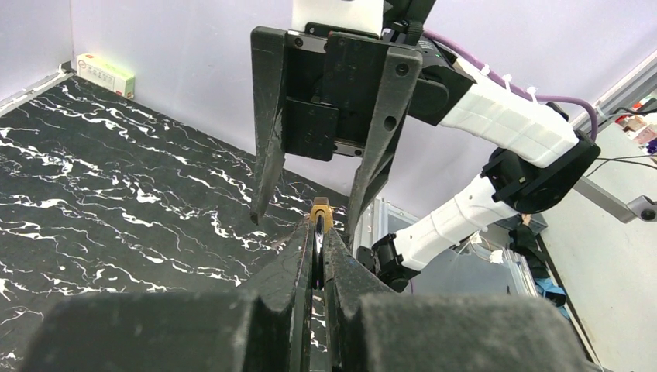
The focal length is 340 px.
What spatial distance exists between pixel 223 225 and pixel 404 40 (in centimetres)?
48.8

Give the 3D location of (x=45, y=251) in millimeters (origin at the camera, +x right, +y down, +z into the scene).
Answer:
(-405, 91, 483)

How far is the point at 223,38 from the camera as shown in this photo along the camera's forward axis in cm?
67.7

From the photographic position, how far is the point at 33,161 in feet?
1.859

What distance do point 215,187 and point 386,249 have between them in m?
0.367

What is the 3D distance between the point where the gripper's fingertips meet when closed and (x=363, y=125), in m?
0.109

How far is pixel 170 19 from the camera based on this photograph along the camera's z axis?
0.669 meters

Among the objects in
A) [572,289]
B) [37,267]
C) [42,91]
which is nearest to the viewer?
[37,267]

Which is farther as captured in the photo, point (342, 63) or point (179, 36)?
point (179, 36)

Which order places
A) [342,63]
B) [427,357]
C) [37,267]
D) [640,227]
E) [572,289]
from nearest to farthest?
[427,357] → [342,63] → [37,267] → [640,227] → [572,289]

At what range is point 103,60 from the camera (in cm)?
74.6

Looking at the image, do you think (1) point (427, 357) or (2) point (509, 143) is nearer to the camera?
(1) point (427, 357)

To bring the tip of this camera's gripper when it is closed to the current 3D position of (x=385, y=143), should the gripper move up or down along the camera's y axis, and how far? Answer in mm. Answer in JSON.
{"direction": "up", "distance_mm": 46}

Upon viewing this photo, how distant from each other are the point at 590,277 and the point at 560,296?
0.767 ft

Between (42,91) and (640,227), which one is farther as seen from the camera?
(640,227)

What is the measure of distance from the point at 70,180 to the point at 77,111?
19.1cm

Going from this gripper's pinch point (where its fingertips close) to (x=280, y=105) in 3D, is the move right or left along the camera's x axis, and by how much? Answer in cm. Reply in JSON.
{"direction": "left", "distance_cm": 2.5}

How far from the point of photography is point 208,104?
780 millimetres

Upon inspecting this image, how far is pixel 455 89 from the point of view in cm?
31.5

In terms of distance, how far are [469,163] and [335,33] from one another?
2.267 ft

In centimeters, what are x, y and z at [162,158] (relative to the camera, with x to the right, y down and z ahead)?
(-33.1, -6.3, 69.0)

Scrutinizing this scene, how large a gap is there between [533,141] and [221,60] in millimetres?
600

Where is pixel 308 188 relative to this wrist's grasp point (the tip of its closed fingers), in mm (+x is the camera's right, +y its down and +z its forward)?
(-31, -19, 671)

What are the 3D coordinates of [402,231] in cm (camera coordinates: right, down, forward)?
(14.2, 7.5, 59.5)

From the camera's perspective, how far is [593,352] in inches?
79.60

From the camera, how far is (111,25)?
69.5cm

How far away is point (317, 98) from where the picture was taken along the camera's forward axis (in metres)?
0.234
